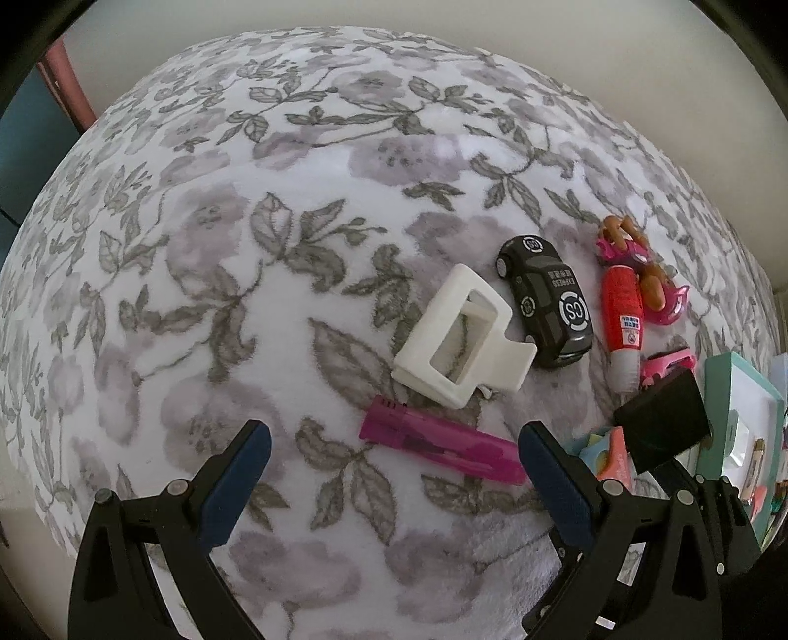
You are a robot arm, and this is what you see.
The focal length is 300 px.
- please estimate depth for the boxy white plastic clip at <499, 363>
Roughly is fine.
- 12 centimeters, roughly.
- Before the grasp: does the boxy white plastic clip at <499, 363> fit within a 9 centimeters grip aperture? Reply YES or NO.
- YES
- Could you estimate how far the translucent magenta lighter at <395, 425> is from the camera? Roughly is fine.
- 12 centimeters or so.
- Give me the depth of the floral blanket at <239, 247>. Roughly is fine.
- It's roughly 15 centimeters from the lens.
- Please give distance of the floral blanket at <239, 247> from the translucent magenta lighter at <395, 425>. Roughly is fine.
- It comes to 12 centimeters.
